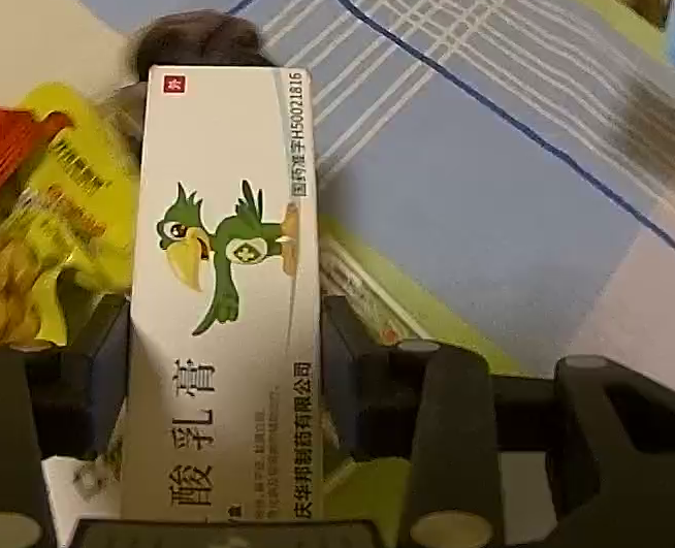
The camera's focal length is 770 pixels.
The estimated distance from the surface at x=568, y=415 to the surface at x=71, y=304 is 0.16 meters.
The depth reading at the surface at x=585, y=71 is 0.29 meters.
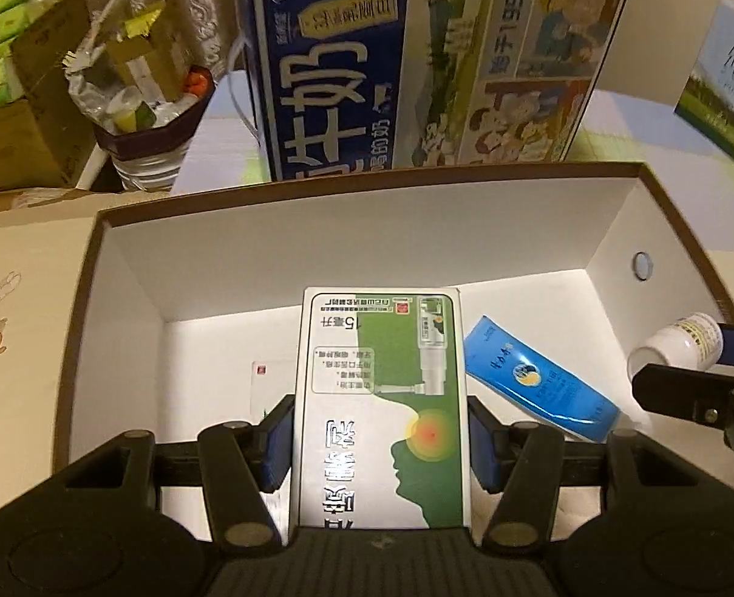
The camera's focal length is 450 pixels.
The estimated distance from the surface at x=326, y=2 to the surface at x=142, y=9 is 0.92 meters.
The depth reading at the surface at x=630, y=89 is 0.87 meters.
